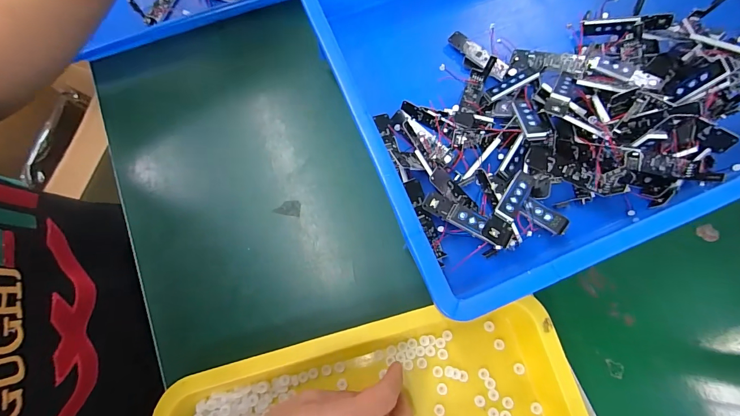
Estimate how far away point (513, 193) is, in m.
0.304
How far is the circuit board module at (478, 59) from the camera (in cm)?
37.6
